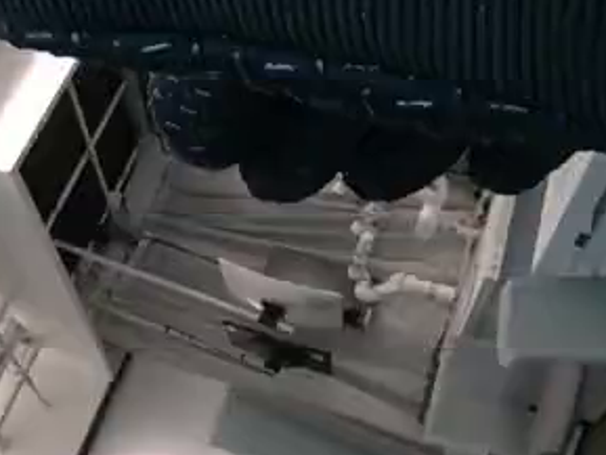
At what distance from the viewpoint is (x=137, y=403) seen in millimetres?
4756

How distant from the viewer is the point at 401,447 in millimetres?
4489

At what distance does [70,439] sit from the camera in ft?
14.945

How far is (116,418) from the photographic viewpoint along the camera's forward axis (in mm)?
4707

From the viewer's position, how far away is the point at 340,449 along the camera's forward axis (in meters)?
4.632

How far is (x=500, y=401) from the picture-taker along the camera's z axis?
10.544 ft
